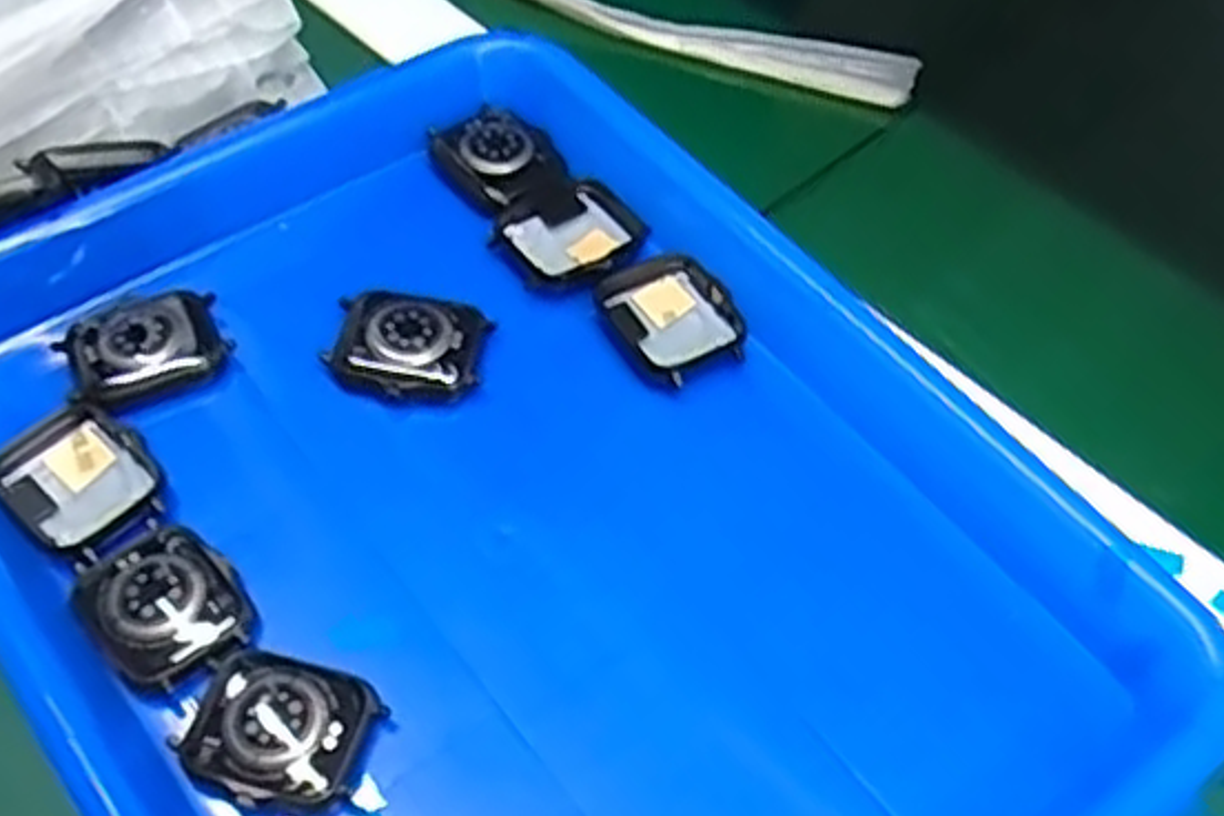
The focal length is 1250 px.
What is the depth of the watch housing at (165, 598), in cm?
33.2
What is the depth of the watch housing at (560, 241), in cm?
41.6
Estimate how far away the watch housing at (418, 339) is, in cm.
38.2
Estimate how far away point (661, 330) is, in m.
0.389
